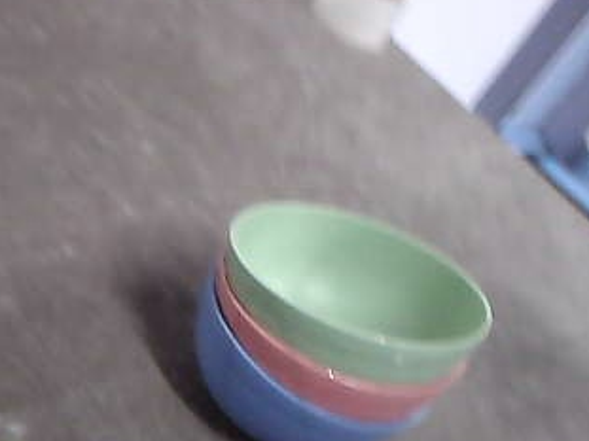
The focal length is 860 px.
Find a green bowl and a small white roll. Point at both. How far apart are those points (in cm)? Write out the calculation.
Green bowl: at (370, 301), depth ≈ 55.4 cm
Small white roll: at (356, 2), depth ≈ 106.3 cm
Gap in the image plane ≈ 37.9 cm
Depth gap = 106.3 - 55.4 = 50.9 cm
Straight-line distance = sqrt(gap in the image plane^2 + depth gap^2) = sqrt(37.9^2 + 50.9^2) = 63.5 cm
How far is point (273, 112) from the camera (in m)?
0.839
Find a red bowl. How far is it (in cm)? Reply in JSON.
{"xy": [362, 400], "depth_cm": 43.0}
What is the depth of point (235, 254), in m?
0.444
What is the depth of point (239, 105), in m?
0.821
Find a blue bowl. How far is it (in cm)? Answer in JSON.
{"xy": [277, 419], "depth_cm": 45.4}
